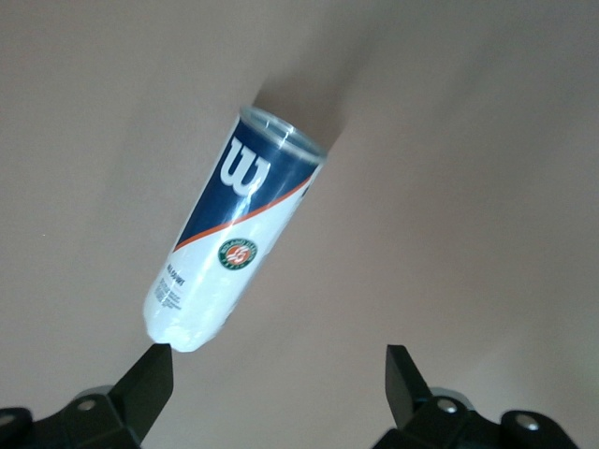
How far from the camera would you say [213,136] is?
31.2 centimetres

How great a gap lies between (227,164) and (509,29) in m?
0.243

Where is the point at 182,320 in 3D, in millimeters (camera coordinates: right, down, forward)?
(-98, 76, 298)

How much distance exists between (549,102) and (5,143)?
468 mm

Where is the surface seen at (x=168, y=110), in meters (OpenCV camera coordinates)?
(-0.112, -0.099, 0.304)

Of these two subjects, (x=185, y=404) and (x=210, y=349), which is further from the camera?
(x=185, y=404)

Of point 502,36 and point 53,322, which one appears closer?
point 502,36

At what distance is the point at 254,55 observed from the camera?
0.288 m

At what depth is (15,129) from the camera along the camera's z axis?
308 mm

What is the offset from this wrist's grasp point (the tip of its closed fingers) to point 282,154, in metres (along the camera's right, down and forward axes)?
(-0.003, -0.111, 0.078)

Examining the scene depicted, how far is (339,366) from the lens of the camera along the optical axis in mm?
410

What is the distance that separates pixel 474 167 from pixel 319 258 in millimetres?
165

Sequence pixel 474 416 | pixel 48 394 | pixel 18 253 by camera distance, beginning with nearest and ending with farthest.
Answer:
1. pixel 474 416
2. pixel 18 253
3. pixel 48 394

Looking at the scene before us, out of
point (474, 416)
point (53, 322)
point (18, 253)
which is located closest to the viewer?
point (474, 416)

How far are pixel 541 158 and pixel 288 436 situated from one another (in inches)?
16.54

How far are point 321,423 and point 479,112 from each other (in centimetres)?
38.9

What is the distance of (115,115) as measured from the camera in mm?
305

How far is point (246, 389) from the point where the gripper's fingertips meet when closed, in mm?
294

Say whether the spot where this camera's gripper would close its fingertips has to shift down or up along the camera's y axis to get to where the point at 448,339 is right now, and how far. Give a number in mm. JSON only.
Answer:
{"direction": "down", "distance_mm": 59}

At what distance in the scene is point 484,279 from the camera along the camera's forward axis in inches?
14.47

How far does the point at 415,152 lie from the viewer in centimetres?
31.8

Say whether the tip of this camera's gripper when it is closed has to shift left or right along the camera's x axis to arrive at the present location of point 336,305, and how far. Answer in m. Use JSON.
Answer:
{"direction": "right", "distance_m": 0.046}

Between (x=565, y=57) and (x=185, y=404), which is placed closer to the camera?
(x=565, y=57)

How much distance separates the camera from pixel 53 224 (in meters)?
0.342

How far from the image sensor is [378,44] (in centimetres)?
28.5

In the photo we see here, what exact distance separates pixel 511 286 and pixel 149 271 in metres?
0.369

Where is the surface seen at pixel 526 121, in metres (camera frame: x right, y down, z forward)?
(0.192, -0.092, 0.308)
